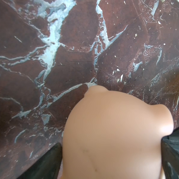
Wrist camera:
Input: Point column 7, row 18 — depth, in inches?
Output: 5.2in
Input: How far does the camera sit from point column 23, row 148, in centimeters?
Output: 14.7cm
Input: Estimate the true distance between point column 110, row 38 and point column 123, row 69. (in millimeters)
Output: 52mm
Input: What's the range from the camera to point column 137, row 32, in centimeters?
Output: 16.7cm
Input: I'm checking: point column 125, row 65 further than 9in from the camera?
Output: nope
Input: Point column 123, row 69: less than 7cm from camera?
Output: nope
